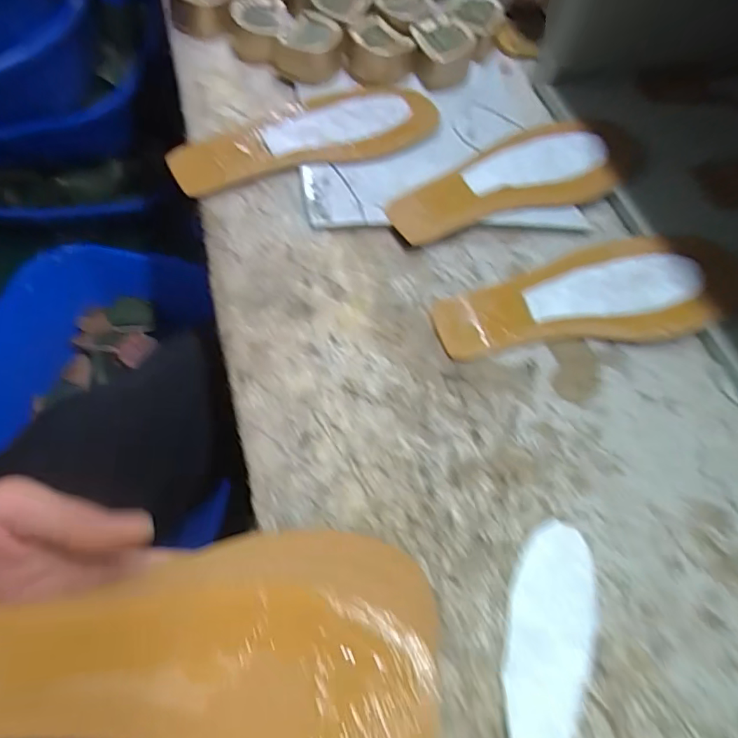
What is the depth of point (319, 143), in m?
0.369
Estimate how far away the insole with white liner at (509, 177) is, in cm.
36.5
